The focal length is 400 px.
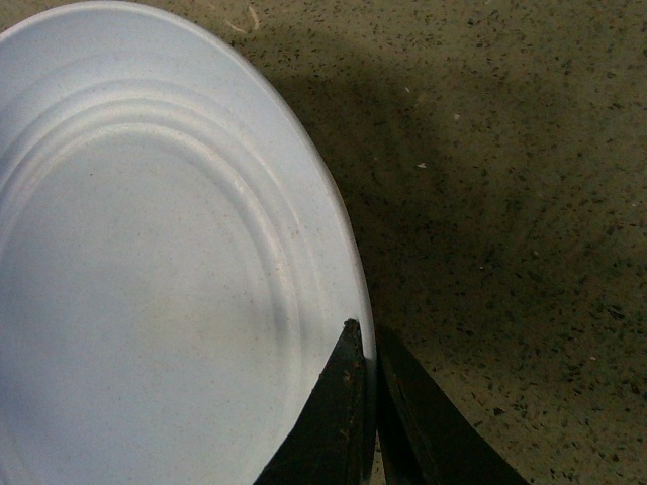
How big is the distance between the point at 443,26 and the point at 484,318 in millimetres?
119

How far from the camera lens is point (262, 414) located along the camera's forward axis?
0.123 m

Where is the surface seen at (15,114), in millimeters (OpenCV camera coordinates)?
(-124, -54, 160)

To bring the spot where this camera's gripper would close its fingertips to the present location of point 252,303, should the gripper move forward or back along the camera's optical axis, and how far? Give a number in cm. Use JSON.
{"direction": "forward", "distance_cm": 2.7}

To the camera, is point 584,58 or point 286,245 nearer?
point 286,245

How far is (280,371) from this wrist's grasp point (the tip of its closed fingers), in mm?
34

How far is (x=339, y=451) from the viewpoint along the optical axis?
0.063m

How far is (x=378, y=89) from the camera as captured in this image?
0.170 meters

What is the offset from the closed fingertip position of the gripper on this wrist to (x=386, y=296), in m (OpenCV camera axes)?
(0.016, -0.004, 0.052)

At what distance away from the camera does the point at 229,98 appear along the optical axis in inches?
4.83

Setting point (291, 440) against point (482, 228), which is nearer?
point (291, 440)

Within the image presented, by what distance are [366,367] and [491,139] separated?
0.107 metres

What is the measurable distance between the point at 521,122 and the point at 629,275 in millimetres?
63

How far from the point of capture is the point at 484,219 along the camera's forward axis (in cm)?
14.6

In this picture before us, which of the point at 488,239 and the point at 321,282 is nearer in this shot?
the point at 321,282

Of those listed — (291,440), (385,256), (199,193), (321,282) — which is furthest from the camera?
(385,256)

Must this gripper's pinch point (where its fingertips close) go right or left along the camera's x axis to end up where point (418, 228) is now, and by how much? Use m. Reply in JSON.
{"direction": "right", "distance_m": 0.028}

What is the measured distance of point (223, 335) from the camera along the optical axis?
129 mm

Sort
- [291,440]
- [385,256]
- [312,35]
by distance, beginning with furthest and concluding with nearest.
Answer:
[312,35] > [385,256] > [291,440]

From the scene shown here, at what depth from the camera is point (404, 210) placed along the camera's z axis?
0.156 m

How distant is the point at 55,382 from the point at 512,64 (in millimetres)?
214

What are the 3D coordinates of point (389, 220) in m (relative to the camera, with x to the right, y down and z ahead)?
(0.026, -0.010, 0.158)

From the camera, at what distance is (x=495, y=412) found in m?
0.136

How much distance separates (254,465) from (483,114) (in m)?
0.146

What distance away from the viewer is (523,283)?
0.453ft

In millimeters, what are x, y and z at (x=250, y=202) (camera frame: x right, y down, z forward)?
(-23, -14, 128)

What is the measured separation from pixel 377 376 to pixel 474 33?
0.145 meters
